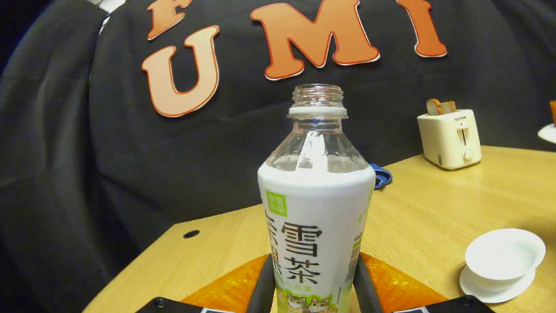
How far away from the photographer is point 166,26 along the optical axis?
1.874 ft

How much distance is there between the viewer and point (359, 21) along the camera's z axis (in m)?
0.512

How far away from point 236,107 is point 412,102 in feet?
1.756

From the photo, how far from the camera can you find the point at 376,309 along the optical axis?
2.62 inches

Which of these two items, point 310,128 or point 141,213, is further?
point 141,213

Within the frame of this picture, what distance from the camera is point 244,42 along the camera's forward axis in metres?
0.541

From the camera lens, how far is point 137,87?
590mm

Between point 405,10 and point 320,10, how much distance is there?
33.3 centimetres

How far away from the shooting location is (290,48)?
0.532 meters

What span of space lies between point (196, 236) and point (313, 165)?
21.45 inches

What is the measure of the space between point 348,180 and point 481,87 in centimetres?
76.4

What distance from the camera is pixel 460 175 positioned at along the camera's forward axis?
394 millimetres

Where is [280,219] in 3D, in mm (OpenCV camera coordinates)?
(1, 32, 95)

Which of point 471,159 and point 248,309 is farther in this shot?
point 471,159

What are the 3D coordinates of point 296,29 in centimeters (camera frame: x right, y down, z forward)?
(3.7, -40.4, 52.0)

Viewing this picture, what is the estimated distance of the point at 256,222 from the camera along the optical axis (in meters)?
0.523

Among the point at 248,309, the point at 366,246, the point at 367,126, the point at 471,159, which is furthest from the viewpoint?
the point at 367,126

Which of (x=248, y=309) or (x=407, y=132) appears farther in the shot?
(x=407, y=132)

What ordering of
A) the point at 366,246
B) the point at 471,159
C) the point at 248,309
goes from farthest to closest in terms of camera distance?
the point at 471,159, the point at 366,246, the point at 248,309

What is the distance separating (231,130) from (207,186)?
0.203 m

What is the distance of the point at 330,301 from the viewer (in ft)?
0.329

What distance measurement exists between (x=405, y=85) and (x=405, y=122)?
0.136m

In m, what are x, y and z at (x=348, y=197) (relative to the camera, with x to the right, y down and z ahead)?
(0.029, 0.019, 0.085)
